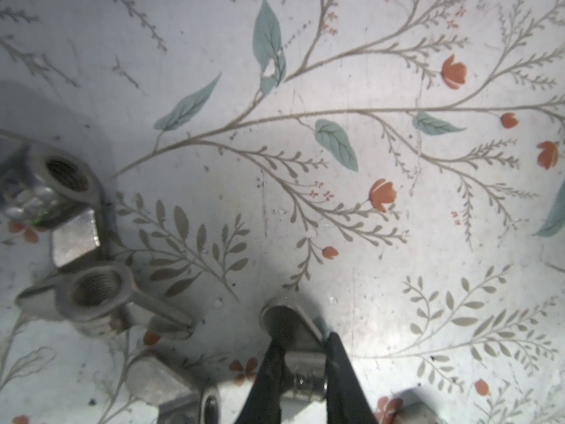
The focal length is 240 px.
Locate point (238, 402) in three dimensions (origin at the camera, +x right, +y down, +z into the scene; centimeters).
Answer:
(-1.8, 7.5, 10.2)

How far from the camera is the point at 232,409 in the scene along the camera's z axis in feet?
0.335

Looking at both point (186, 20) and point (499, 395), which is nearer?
point (186, 20)

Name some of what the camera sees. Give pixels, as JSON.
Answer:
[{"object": "silver wing nut", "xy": [286, 321]}]

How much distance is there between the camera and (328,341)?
0.285 feet

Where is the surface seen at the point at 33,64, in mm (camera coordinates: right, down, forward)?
(-80, -45, 85)

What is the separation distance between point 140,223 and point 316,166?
6.8cm

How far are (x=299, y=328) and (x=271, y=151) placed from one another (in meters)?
0.062

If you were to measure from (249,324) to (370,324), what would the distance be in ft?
0.169

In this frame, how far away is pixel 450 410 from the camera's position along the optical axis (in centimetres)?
10.6

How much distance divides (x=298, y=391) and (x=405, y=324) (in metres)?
0.053

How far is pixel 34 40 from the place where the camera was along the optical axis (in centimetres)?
8.5

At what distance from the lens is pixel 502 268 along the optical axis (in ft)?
0.325

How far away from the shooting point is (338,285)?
9.7 centimetres

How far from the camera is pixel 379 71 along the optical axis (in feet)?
0.289

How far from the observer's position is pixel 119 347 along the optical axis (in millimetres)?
97
